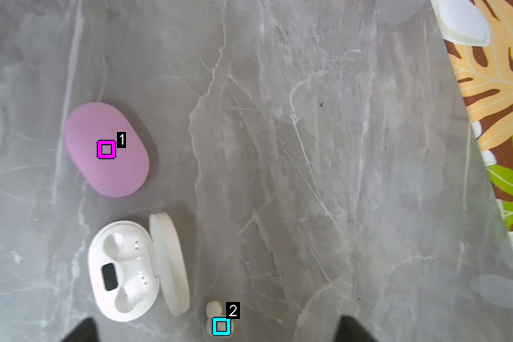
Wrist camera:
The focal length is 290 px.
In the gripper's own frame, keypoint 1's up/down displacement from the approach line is 1.6 cm up.
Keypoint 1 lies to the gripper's left.
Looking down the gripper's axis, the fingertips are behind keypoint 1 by 10.6 cm.
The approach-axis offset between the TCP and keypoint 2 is 8.3 cm.
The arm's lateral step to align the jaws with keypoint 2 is 0.8 cm to the right.
